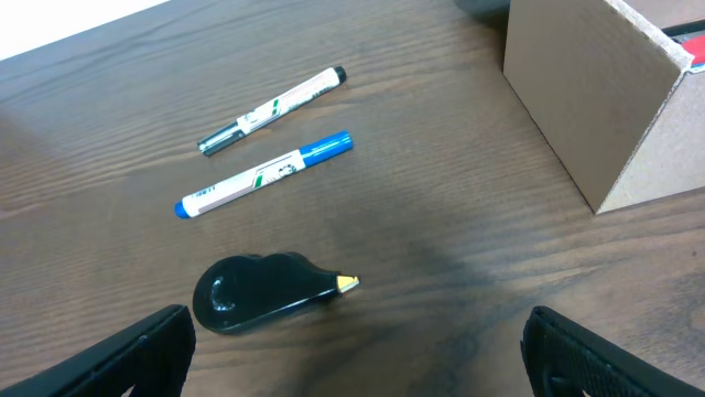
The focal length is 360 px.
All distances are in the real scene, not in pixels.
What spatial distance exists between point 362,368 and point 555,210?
13.9 cm

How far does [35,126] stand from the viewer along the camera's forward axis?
40.4 centimetres

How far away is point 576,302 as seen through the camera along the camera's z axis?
176 mm

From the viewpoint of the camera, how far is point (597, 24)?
0.152m

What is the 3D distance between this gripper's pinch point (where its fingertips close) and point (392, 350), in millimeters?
101

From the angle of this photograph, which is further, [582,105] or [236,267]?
[236,267]

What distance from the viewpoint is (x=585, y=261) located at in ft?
0.609

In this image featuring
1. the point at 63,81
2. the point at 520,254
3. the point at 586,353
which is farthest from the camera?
the point at 63,81

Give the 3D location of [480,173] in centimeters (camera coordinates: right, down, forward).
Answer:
(8.1, -1.7, 23.1)

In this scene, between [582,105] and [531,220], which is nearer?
[582,105]

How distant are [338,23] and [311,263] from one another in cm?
26.9

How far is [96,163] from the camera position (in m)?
0.337

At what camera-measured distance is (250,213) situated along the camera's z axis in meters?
0.258

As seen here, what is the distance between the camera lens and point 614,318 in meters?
0.169

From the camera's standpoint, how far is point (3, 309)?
10.36 inches

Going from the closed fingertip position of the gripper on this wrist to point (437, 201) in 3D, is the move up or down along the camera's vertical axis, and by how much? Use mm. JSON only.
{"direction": "up", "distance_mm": 33}

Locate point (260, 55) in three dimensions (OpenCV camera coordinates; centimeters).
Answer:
(-9.9, -15.0, 37.3)

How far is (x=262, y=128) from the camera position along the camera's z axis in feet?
1.006

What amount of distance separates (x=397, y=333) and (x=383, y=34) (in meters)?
0.275

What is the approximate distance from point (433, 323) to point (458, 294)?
2.1 cm

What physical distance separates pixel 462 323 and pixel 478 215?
65 mm

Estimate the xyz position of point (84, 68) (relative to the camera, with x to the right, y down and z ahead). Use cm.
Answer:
(-35.2, -16.9, 46.0)

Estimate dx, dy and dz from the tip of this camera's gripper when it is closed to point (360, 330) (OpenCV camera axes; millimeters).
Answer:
(4, 37, 99)

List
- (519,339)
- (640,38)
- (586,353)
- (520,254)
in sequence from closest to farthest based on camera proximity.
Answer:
(586,353) → (640,38) → (519,339) → (520,254)

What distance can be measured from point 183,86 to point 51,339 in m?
0.254

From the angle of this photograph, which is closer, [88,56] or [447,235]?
[447,235]

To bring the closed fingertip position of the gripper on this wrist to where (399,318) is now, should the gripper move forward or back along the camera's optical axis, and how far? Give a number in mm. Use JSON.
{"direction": "forward", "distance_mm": 97}
